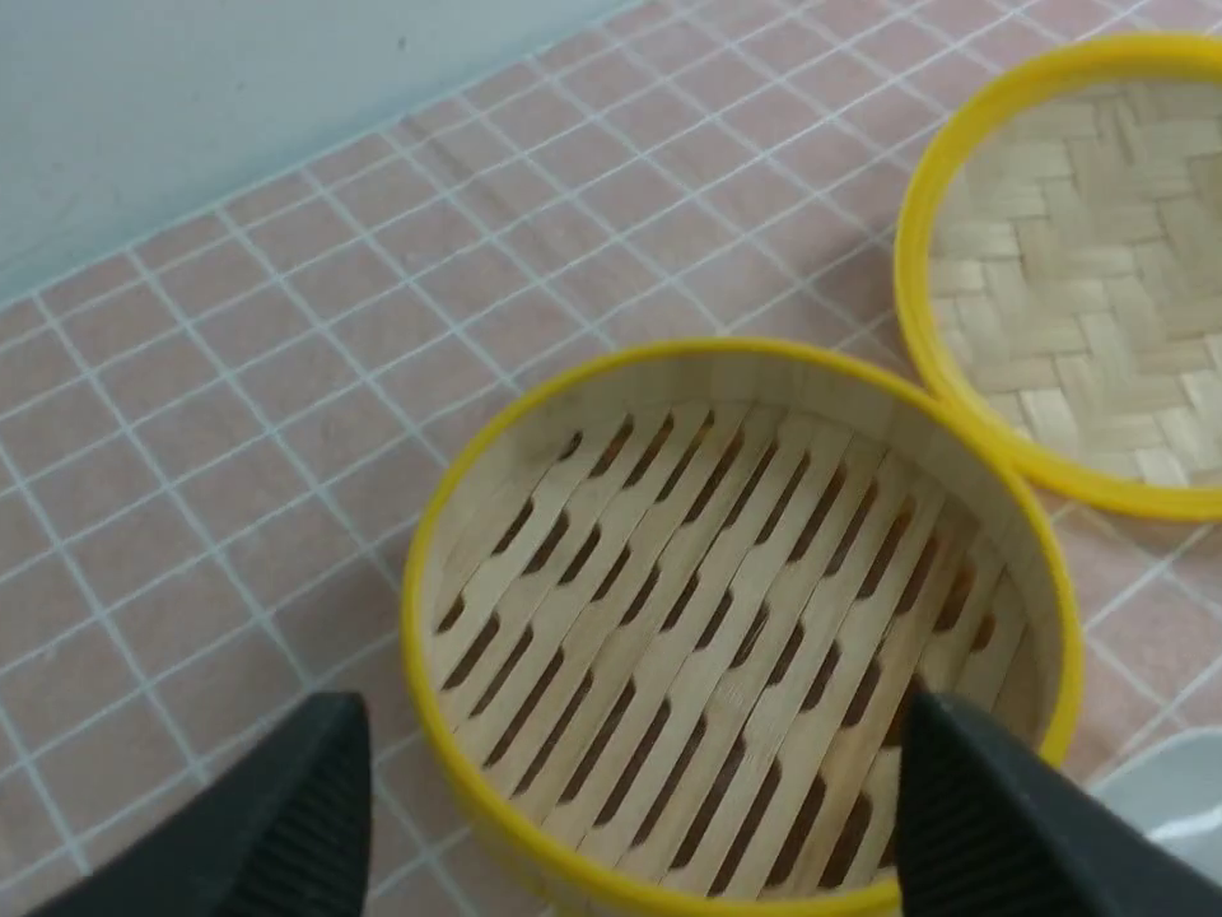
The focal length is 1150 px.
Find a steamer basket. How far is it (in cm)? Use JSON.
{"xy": [731, 545], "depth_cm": 43.5}
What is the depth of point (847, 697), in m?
0.401
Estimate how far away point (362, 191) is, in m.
0.593
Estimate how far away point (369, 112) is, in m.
0.622
